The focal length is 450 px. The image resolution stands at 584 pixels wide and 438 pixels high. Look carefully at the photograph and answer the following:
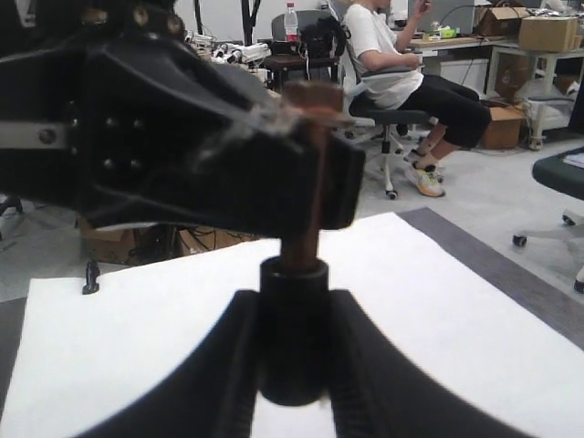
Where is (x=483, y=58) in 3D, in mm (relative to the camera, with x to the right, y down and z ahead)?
(1391, -1023, 3293)

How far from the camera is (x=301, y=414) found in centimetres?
43.9

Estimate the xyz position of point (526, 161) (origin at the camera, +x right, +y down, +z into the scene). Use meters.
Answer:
(1.542, -0.251, 2.971)

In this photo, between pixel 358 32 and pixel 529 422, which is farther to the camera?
pixel 358 32

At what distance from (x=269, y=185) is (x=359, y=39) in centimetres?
229.3

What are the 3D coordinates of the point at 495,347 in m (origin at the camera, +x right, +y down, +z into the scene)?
(0.228, 0.166, 0.509)

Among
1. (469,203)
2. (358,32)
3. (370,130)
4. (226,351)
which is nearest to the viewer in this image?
(226,351)

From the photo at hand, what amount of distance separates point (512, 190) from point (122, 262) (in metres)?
2.109

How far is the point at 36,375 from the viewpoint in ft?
1.652

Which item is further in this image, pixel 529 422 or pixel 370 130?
pixel 370 130

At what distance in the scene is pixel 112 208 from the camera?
12.8cm

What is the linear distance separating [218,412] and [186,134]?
0.071 meters

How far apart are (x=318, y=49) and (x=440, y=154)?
1.018 m

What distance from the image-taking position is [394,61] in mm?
2260

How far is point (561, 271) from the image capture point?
184.2 cm

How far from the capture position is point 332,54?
6.682 ft

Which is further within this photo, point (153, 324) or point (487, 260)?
point (487, 260)

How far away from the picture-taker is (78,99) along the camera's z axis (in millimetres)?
133

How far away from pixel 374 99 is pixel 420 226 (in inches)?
69.42

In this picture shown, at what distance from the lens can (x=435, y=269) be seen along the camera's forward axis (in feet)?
2.137

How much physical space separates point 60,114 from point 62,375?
466mm

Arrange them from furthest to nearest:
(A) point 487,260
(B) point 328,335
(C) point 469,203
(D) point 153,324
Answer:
1. (C) point 469,203
2. (A) point 487,260
3. (D) point 153,324
4. (B) point 328,335

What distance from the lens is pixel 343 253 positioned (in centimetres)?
70.4
